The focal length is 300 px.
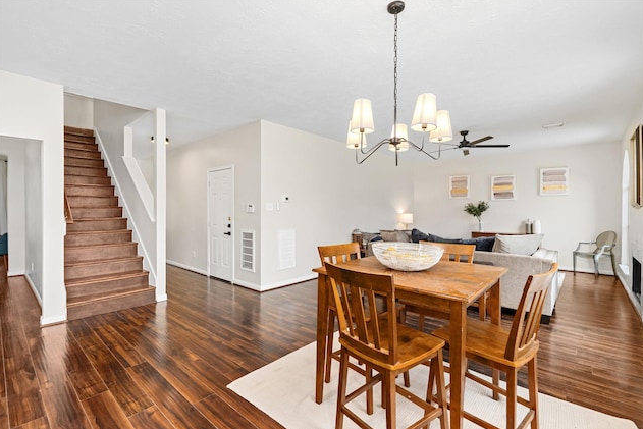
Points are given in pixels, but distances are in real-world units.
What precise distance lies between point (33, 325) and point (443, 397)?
4.10 metres

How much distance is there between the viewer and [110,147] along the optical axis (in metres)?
5.51

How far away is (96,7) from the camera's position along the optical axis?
207 centimetres

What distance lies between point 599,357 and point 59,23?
5140 millimetres

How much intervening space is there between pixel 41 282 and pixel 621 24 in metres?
6.01

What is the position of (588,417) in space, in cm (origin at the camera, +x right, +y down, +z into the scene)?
(165, 125, 188)

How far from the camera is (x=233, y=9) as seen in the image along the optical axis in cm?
207

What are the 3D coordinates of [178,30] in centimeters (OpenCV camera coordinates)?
(-109, -141, 231)

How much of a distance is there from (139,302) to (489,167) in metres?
7.71

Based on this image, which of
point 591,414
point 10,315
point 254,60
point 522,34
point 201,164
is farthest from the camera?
point 201,164

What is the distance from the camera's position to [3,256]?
22.4 feet

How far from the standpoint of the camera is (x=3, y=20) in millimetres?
2219

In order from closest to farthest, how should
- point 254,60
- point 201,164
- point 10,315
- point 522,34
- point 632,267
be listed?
point 522,34 < point 254,60 < point 10,315 < point 632,267 < point 201,164

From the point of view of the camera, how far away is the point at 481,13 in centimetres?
209

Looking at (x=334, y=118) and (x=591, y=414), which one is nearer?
(x=591, y=414)

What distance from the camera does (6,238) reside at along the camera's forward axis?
677cm

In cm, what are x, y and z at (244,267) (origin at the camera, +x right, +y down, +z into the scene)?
(-127, 87, 498)

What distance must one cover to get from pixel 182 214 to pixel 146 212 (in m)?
2.05

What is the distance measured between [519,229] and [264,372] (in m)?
6.88

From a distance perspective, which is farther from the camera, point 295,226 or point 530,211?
point 530,211

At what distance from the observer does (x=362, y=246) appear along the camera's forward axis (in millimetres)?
6078

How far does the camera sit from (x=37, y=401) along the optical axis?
201cm

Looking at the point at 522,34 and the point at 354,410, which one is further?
the point at 522,34
